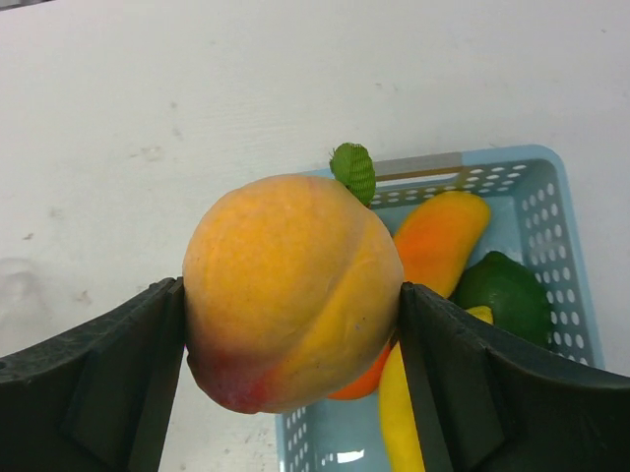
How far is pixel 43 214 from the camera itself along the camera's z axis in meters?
0.44

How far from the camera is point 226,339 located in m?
0.12

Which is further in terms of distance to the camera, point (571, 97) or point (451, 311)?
point (571, 97)

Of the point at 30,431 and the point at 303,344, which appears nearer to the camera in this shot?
the point at 30,431

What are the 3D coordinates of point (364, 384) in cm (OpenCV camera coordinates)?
(3.5, 10.6, 30.5)

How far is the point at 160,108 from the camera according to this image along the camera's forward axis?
1.444ft

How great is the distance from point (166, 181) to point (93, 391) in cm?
37.4

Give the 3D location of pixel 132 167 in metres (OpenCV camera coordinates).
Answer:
(-0.188, -0.071, 0.433)

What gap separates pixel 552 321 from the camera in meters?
0.32

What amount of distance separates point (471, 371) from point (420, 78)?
370 millimetres

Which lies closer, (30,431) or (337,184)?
(30,431)

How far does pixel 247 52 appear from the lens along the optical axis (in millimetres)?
437

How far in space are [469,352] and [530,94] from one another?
1.220 ft

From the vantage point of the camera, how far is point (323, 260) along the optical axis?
12.3cm

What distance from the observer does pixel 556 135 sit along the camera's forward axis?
1.239ft

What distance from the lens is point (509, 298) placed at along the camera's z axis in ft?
0.99

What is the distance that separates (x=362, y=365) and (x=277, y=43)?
15.18 inches
